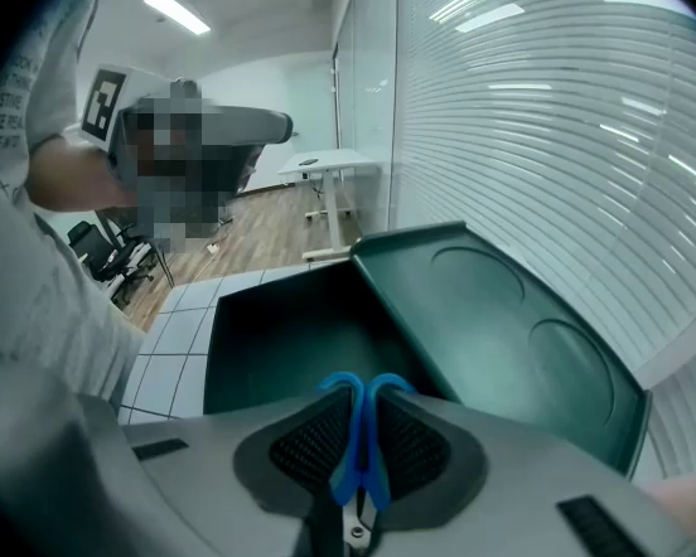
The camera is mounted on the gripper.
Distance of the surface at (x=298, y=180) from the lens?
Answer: approx. 3.353 m
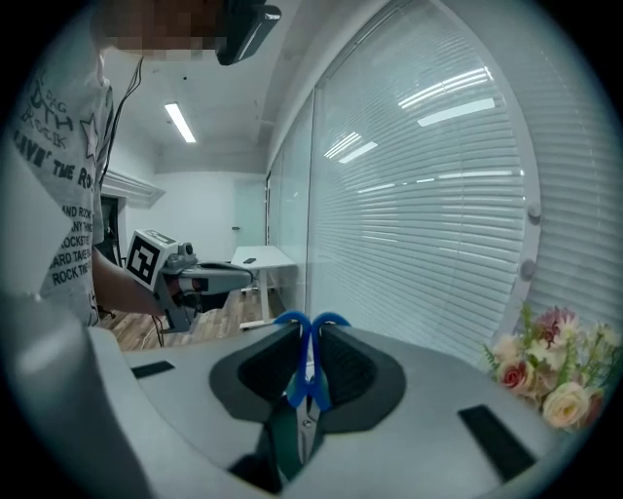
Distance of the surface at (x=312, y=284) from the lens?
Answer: approx. 1.079 m
